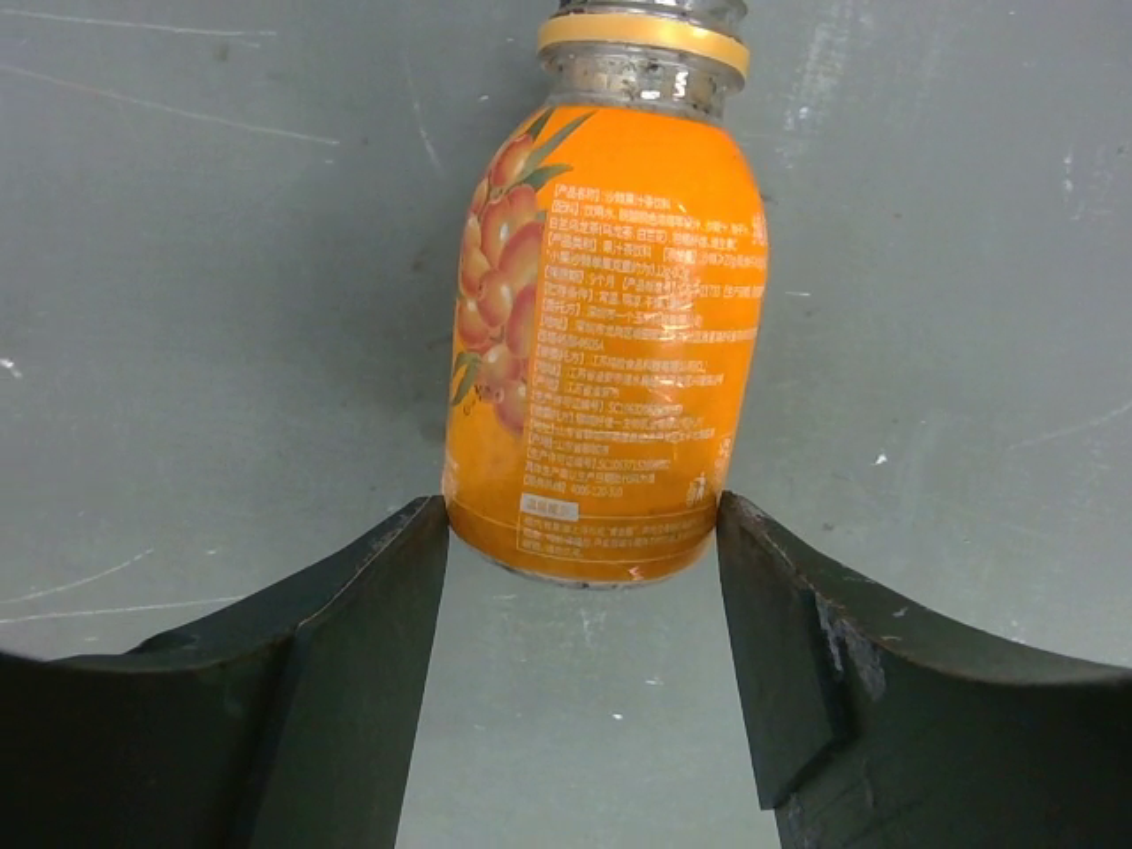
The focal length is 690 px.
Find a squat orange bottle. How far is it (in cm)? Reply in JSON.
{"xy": [614, 248], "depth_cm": 11.3}
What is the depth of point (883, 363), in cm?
19.1
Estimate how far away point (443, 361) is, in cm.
18.6
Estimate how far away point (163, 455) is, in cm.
18.9
